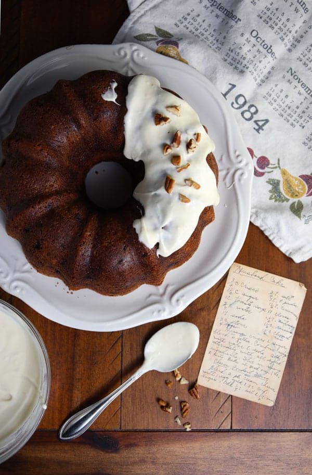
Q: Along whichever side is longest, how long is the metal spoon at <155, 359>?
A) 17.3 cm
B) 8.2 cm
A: A)
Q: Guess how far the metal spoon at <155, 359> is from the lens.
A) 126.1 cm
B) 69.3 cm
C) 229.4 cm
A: B)
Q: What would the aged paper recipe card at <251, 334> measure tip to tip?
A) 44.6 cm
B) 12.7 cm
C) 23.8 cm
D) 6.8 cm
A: B)
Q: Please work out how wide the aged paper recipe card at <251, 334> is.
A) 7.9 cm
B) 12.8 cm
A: A)
